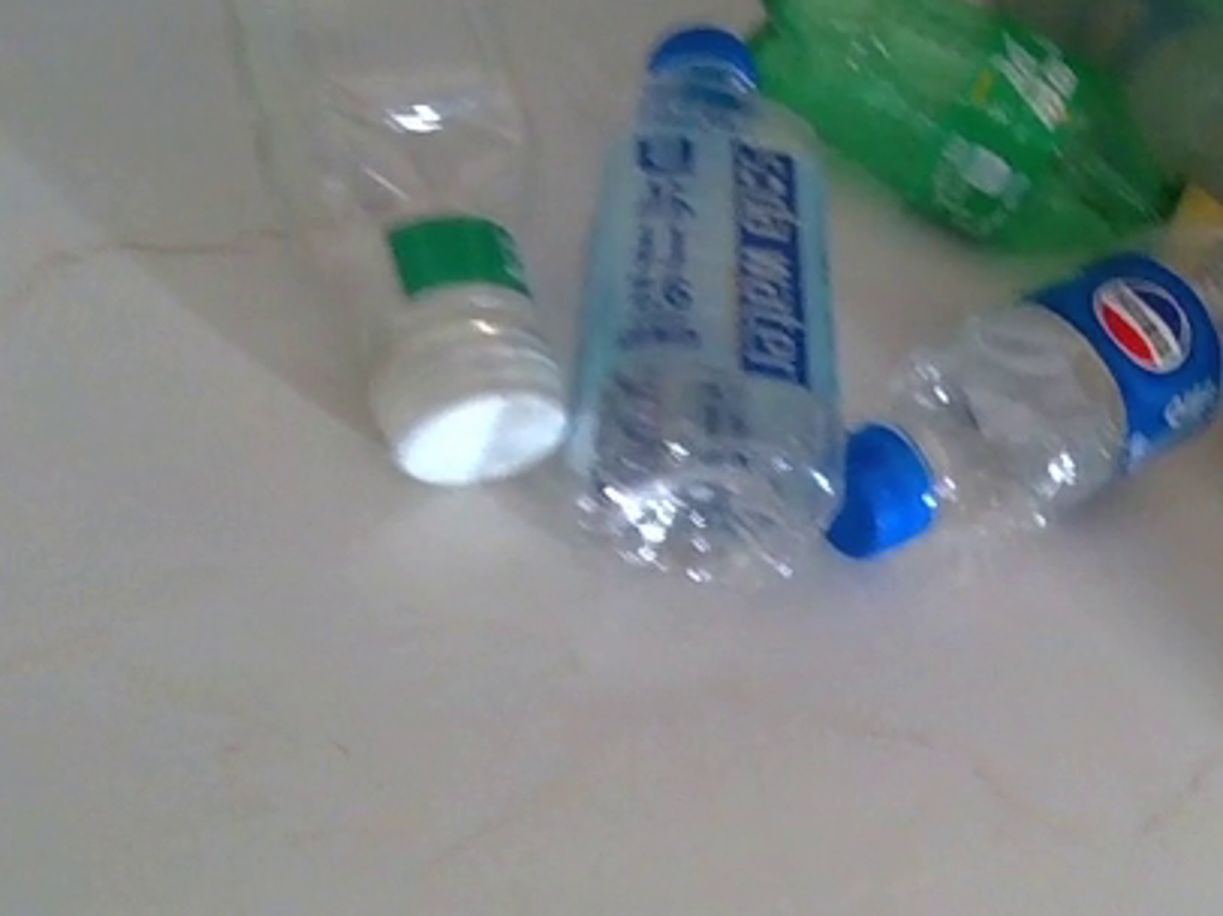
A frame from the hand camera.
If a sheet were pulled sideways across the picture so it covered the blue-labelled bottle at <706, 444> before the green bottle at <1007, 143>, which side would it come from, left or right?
left
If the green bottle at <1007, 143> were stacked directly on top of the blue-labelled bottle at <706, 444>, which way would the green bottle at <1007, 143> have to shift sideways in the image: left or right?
left
